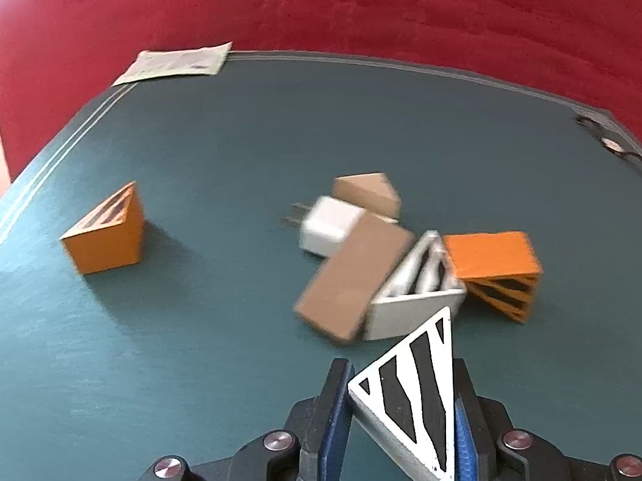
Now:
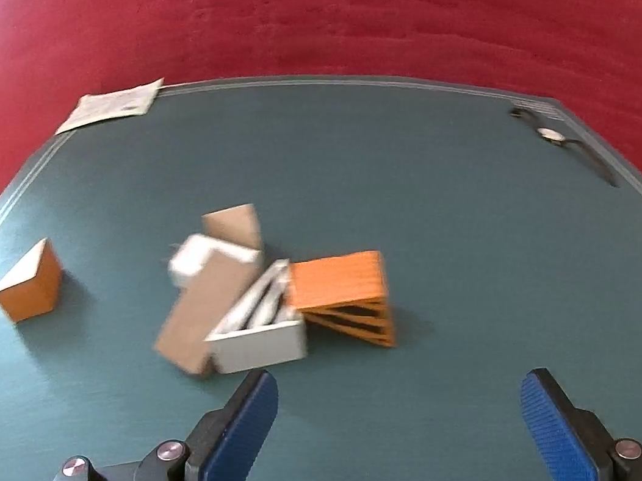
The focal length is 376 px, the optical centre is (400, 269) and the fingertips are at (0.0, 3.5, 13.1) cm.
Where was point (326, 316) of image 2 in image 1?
[485, 287]
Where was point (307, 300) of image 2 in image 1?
[470, 271]
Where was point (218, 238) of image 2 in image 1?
[351, 203]
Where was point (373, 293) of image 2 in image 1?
[531, 269]
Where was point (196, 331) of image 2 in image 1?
[352, 294]
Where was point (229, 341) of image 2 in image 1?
[393, 305]
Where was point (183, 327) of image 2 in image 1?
[333, 289]
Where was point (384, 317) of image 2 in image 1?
[530, 293]
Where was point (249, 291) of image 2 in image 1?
[408, 257]
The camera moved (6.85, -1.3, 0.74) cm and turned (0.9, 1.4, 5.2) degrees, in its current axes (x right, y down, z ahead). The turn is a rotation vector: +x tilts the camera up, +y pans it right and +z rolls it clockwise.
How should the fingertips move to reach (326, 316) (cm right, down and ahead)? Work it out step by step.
In image 1: (485, 287)
Lens distortion: small
With the camera's turn undone = (485, 287) rotated by (-0.9, -1.4, -5.2) degrees = (477, 285)
Shift in x = 477 - 326 = 151 px
Pixels from centre = 477 - 400 = 77 px
Depth = (focal length * move right - pixels from centre * move ahead) / shift = (376 * 6.85 - 77 * 0.74) / 151 = (2575.6 - 56.98) / 151 = 2518.62 / 151 = 16.7 cm
Right of the camera = (x - centre x) * depth / focal length = (326 - 400) * 16.7 / 376 = -3.3 cm
Down from the camera = (y - centre y) * depth / focal length = (316 - 269) * 16.7 / 376 = 2.1 cm
From the fingertips = (right, down, depth) - fingertips = (-3.3, 2.1, 16.7) - (0.0, 3.5, 13.1) = (-3.3, -1.4, 3.6) cm
Between the fingers? no
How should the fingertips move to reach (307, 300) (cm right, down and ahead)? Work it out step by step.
In image 1: (470, 271)
Lens distortion: small
With the camera's turn undone = (470, 271) rotated by (-0.9, -1.4, -5.2) degrees = (461, 271)
Shift in x = 461 - 307 = 154 px
Pixels from centre = 461 - 400 = 61 px
Depth = (focal length * move right - pixels from centre * move ahead) / shift = (376 * 6.85 - 61 * 0.74) / 154 = (2575.6 - 45.14) / 154 = 2530.46 / 154 = 16.4 cm
Right of the camera = (x - centre x) * depth / focal length = (307 - 400) * 16.4 / 376 = -4.1 cm
Down from the camera = (y - centre y) * depth / focal length = (300 - 269) * 16.4 / 376 = 1.4 cm
From the fingertips = (right, down, depth) - fingertips = (-4.1, 1.4, 16.4) - (0.0, 3.5, 13.1) = (-4.1, -2.1, 3.3) cm
Between the fingers? no
